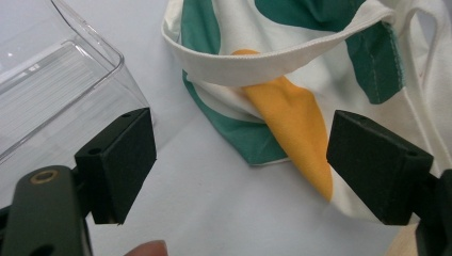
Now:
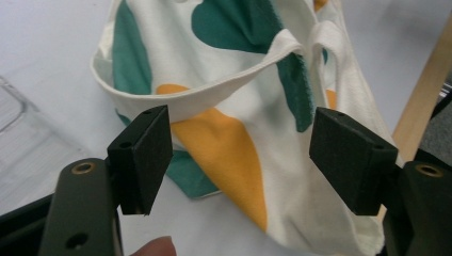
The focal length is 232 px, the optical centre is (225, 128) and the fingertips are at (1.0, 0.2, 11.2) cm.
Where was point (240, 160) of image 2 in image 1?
[310, 128]
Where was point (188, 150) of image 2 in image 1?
[261, 114]
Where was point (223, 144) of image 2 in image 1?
[295, 110]
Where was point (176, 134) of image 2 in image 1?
[248, 98]
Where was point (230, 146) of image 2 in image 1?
[302, 113]
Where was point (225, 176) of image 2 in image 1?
[295, 141]
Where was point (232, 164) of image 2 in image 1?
[303, 131]
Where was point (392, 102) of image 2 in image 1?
out of view
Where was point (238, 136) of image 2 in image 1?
[308, 105]
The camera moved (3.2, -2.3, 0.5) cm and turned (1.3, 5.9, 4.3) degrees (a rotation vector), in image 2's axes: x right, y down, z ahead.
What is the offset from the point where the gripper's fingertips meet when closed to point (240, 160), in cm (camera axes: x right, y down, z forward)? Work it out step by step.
In image 1: (310, 128)
Lens distortion: small
Without the rotation = (310, 128) rotated by (-1.3, -5.9, -4.3) degrees = (284, 128)
Parallax in x = 284 − 240 = 44 px
Pixels from centre = 284 − 225 = 59 px
Depth = (focal length × move right − pixels from centre × move ahead) / parallax = (232 × 3.2 − 59 × 0.5) / 44 = (742.4 − 29.5) / 44 = 712.9 / 44 = 16.2 cm
Right of the camera = (x − centre x) × depth / focal length = (240 − 225) × 16.2 / 232 = 1.0 cm
Down from the camera = (y − centre y) × depth / focal length = (160 − 128) × 16.2 / 232 = 2.2 cm
Offset = (right, down, depth) − fingertips = (1.0, 2.2, 16.2) − (1.0, 0.2, 11.2) = (0.0, 2.0, 5.0) cm
If I closed now, would that point be between the fingertips? no
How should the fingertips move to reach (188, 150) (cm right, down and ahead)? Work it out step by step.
In image 1: (261, 114)
Lens distortion: small
Without the rotation = (261, 114) rotated by (-1.3, -5.9, -4.3) degrees = (236, 118)
Parallax in x = 236 − 188 = 48 px
Pixels from centre = 236 − 225 = 11 px
Depth = (focal length × move right − pixels from centre × move ahead) / parallax = (232 × 3.2 − 11 × 0.5) / 48 = (742.4 − 5.5) / 48 = 736.9 / 48 = 15.4 cm
Right of the camera = (x − centre x) × depth / focal length = (188 − 225) × 15.4 / 232 = -2.5 cm
Down from the camera = (y − centre y) × depth / focal length = (150 − 128) × 15.4 / 232 = 1.5 cm
Offset = (right, down, depth) − fingertips = (-2.5, 1.5, 15.4) − (1.0, 0.2, 11.2) = (-3.5, 1.3, 4.2) cm
If I closed now, would that point be between the fingertips? no
